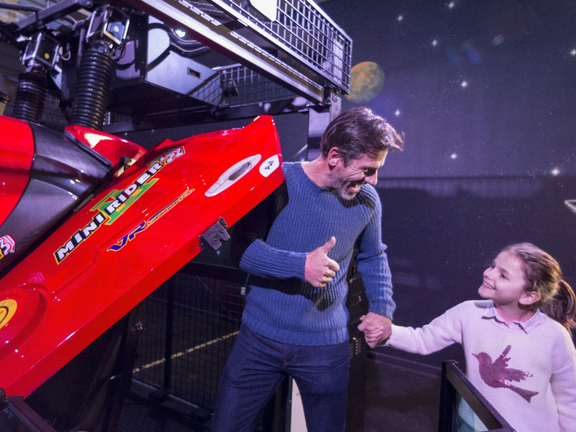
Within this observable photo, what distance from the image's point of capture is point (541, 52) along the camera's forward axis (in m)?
2.71

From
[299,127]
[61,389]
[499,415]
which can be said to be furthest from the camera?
[299,127]

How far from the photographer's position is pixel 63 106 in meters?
1.71

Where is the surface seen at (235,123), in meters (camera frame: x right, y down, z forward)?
(-0.30, -0.49, 2.07)

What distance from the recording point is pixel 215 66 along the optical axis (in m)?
2.44

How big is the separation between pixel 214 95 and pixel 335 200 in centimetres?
102

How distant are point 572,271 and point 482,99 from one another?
1.18m

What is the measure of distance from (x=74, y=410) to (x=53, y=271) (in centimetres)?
38

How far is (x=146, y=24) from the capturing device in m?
1.45

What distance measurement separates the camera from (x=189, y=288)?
1.79 metres

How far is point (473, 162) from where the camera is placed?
2848 mm

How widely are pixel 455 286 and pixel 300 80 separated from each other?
1.94 m

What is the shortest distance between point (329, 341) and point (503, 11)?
2.59 meters

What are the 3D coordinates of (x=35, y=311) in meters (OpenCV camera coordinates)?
(-0.56, 0.21, 0.78)

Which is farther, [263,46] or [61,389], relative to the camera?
[263,46]

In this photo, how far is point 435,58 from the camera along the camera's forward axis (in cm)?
295

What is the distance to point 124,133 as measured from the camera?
231 cm

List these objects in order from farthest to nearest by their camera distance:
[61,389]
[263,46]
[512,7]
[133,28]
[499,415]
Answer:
[512,7]
[263,46]
[133,28]
[61,389]
[499,415]

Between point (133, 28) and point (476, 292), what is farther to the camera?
point (476, 292)

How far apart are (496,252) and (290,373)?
2022mm

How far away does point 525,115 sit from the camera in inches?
108

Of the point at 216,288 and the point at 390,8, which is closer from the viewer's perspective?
the point at 216,288

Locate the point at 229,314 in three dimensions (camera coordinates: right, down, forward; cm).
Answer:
(-26, 41, 164)
